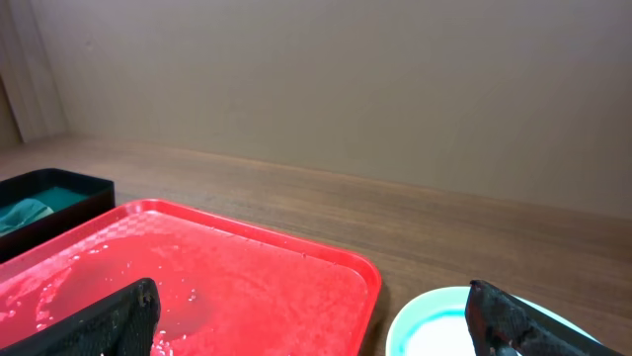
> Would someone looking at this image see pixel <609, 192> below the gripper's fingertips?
No.
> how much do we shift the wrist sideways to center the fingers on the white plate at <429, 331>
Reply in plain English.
Lining my fingers up with the white plate takes a sideways move of 4.3 inches to the right.
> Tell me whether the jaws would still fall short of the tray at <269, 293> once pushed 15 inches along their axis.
no
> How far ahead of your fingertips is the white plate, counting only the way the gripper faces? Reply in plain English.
Depth-wise, along the approach, the white plate lies in front of the fingers by 5.6 inches.
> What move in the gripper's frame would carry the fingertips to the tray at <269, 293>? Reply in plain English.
In the end effector's own frame, reaching the tray at <269, 293> takes a move of 1.9 inches to the left, 7.4 inches down and 7.6 inches forward.
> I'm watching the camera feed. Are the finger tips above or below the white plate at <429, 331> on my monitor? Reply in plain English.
In the 2D image, the finger tips are above the white plate at <429, 331>.
